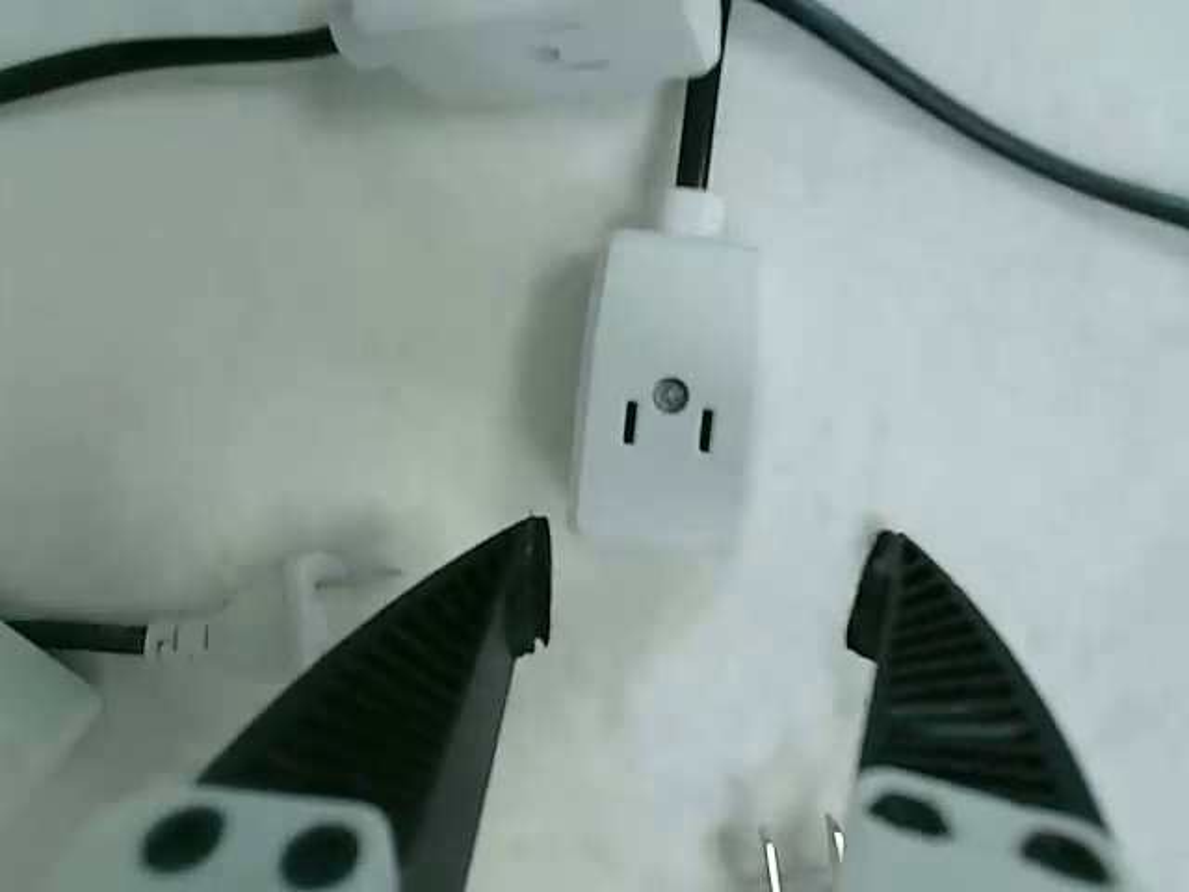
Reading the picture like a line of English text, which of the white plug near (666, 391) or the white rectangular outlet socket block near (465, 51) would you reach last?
The white plug.
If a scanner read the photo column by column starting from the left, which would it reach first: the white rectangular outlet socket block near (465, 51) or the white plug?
The white rectangular outlet socket block.
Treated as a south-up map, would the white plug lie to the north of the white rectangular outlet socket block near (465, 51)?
Yes.
